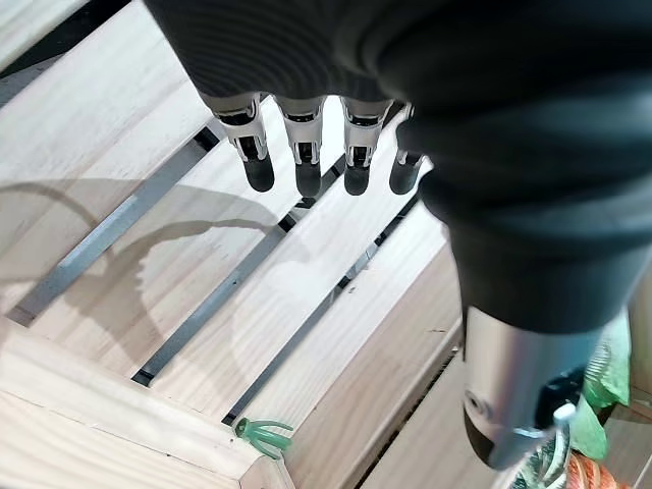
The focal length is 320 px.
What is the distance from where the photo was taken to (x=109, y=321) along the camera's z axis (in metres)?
0.178

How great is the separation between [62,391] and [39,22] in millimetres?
170

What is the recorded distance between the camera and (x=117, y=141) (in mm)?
162

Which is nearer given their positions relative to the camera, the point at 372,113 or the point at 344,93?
the point at 344,93

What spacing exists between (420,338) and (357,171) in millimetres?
155

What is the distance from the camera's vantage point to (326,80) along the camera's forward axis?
7.5 cm

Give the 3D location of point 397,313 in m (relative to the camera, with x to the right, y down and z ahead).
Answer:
(0.057, 0.044, 0.281)

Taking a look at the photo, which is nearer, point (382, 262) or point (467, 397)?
point (467, 397)

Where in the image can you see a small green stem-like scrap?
[263,437]

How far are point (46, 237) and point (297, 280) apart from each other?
0.451ft

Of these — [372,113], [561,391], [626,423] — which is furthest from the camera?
[626,423]

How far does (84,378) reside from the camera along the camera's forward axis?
0.168m

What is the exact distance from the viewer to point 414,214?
26.2 centimetres

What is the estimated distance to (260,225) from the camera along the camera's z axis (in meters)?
0.205

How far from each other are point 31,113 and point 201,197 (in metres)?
0.079

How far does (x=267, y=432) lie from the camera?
24.6 centimetres

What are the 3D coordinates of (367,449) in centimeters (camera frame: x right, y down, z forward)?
(2.4, 13.1, 22.5)

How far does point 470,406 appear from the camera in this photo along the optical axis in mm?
75
